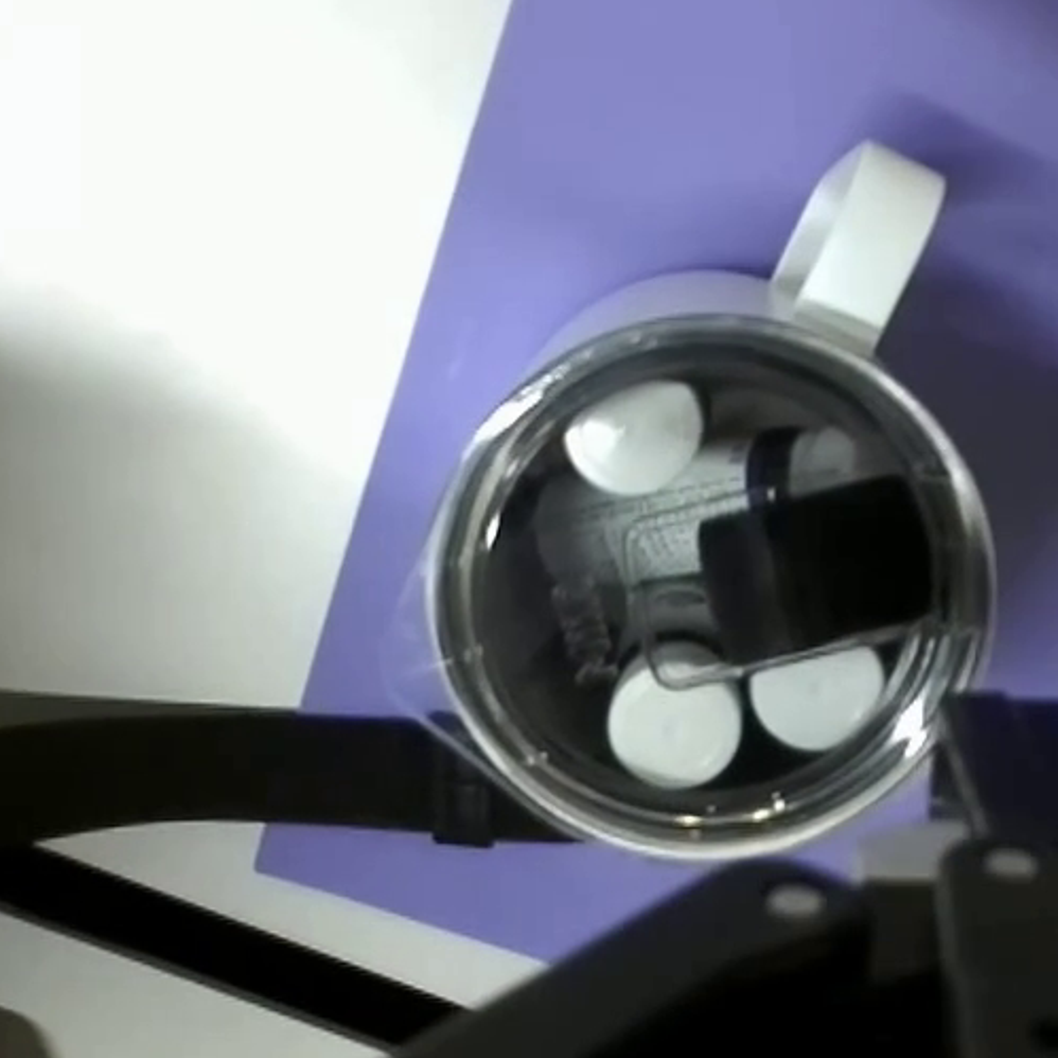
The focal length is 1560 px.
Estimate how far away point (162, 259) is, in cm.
31.5
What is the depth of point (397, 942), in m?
0.364
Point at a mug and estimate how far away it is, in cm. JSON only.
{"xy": [711, 410], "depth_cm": 23.6}
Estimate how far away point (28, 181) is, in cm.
31.0
